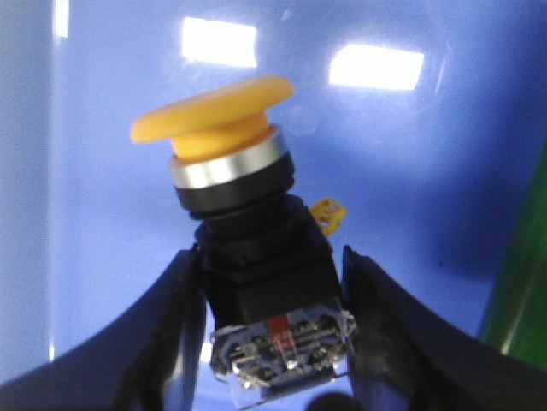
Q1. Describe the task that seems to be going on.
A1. The gripper seems to be picking up or moving a bottle-like object.

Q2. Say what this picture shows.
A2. Dark gripper fingers hold a black bottle-like object with a yellow-orange top and a silver band over a shiny blue surface, with something green at the right edge.

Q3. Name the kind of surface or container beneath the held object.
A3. A smooth, shiny blue surface, like a bin or tray

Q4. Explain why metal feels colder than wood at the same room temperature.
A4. Metal conducts heat away from your skin faster than wood does.

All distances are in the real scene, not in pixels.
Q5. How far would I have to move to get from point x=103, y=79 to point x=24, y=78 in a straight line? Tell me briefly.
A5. Approximately 1.1 inches.

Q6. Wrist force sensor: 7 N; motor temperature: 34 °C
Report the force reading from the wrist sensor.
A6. 7 N

